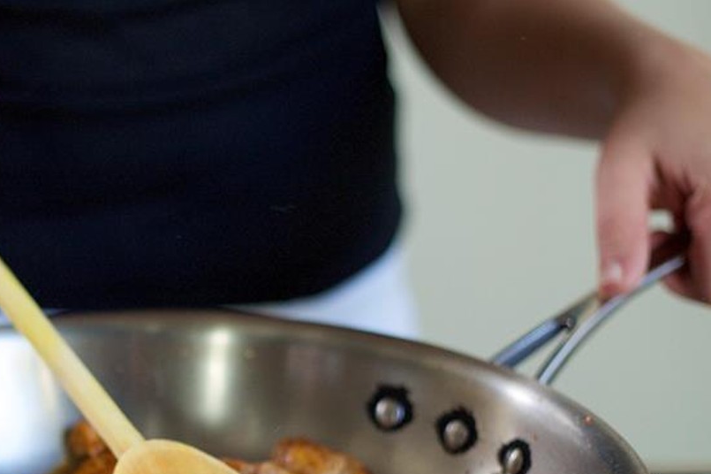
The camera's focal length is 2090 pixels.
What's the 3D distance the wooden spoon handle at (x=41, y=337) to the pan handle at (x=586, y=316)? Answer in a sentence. My estimate is 18.4 cm.
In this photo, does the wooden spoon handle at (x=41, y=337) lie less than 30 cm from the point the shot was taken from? no
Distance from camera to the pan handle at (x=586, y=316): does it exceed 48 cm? yes
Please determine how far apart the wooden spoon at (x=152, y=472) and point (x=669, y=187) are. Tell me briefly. Around 20.9 cm, point to point.
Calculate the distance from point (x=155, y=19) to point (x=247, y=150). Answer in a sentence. It comes to 6.4 cm.
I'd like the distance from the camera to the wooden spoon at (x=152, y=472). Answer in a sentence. The depth is 70.0 cm.
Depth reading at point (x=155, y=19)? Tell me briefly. Around 80.0 cm.
